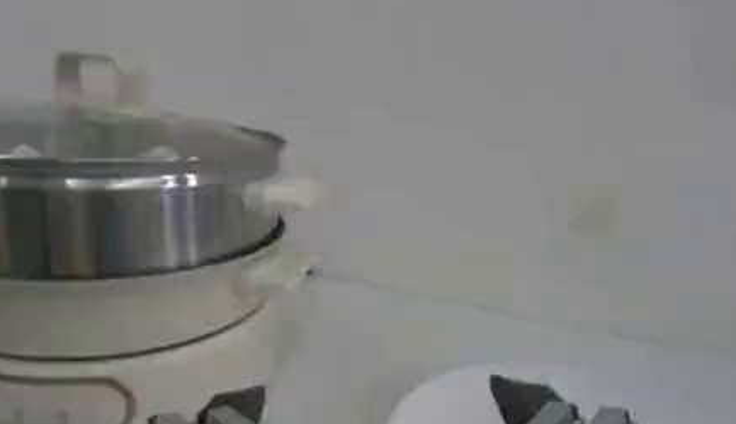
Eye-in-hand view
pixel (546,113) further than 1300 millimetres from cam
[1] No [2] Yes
1
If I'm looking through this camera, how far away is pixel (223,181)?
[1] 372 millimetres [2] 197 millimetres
1
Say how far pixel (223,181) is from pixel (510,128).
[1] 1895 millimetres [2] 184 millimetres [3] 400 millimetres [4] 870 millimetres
3
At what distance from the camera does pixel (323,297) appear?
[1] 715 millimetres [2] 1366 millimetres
1
